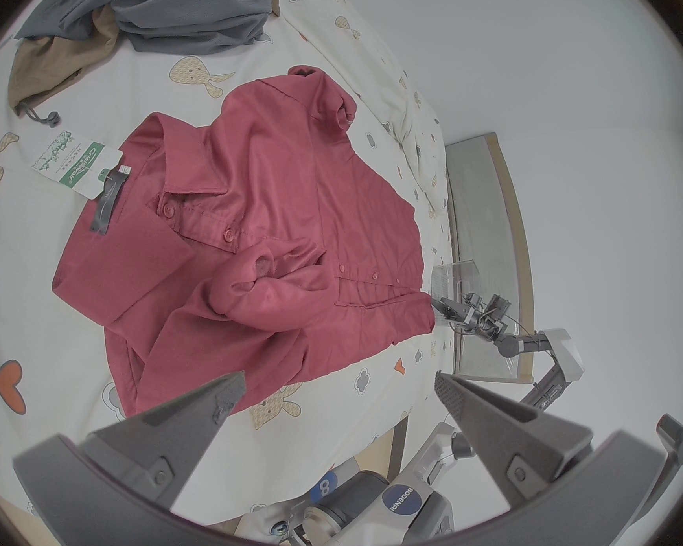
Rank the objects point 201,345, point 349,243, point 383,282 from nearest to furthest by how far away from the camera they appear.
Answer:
point 201,345, point 349,243, point 383,282

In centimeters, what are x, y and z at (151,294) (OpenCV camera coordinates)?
(-13.8, 1.5, 11.4)

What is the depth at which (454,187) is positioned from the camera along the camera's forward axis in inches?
45.43

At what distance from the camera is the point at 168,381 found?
0.110 metres

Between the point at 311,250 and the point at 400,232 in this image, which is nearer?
the point at 311,250

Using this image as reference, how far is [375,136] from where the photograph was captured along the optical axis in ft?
1.551

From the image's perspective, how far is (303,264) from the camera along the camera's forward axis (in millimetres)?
202

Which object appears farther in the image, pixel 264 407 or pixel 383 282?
pixel 383 282

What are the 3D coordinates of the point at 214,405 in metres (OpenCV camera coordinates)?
(-0.047, 0.050, 0.060)

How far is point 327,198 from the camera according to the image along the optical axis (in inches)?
11.46

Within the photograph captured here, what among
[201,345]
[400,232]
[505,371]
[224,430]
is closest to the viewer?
[201,345]

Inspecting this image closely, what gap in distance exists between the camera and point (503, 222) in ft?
3.028

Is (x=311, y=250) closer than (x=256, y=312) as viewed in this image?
No

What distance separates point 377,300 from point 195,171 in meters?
0.339

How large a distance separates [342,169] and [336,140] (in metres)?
0.049

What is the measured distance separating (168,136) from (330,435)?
0.408 metres

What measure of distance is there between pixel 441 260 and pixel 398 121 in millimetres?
553

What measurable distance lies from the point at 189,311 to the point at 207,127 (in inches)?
6.79

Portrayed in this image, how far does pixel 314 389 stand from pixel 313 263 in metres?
0.172

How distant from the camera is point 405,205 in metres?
0.539

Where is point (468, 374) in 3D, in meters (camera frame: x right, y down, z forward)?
(0.674, 0.532, 0.908)

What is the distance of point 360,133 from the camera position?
41.6 centimetres

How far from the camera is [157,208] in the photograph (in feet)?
0.370
